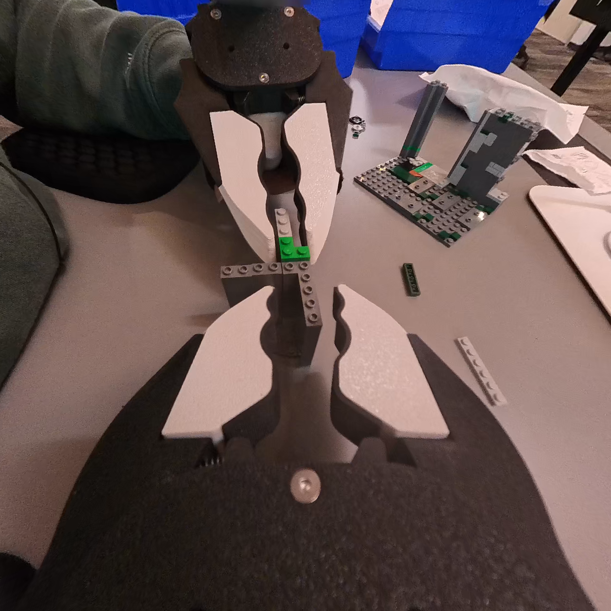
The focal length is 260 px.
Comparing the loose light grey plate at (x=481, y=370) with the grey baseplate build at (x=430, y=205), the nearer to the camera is the loose light grey plate.
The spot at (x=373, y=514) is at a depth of 4.6 centimeters.
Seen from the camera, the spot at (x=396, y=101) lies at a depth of 40.9 centimeters.
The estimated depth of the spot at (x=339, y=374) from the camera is 7.8 centimeters.
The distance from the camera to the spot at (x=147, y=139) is 26.2 centimeters.
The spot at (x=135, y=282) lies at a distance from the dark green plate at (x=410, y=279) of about 22.1 centimeters.
